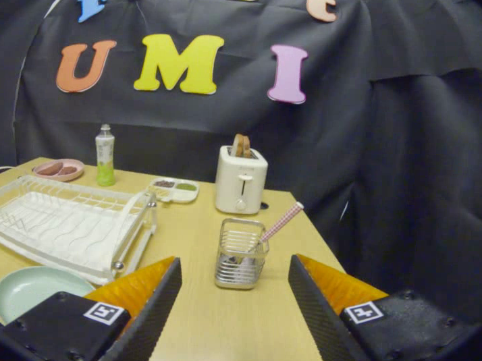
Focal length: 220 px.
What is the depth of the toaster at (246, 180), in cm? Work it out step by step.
Actual span: about 12.4 cm
Opposite edges: (216, 177), (264, 183)
Span in the image = sqrt((264 - 216)^2 + (183 - 177)^2) = 48 px
Distance = focal length * actual span / span in the image = 220 * 12.4 / 48 = 56.8 cm
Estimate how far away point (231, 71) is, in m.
0.786
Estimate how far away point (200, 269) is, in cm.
34.5
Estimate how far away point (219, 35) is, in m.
0.725
